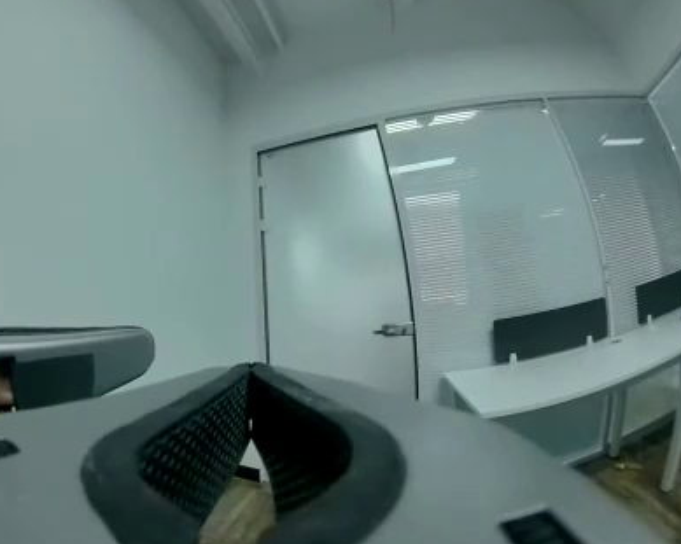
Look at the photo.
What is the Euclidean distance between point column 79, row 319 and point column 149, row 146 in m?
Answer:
Approximately 0.91 metres.
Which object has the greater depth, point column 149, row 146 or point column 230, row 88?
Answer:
Farther: point column 230, row 88
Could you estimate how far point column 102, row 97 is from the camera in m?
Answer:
0.66 metres from the camera.
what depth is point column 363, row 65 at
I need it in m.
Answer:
Close to 1.74 metres.
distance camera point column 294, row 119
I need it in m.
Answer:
1.76 metres from the camera.
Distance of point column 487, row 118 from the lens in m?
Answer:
Around 1.61 metres.
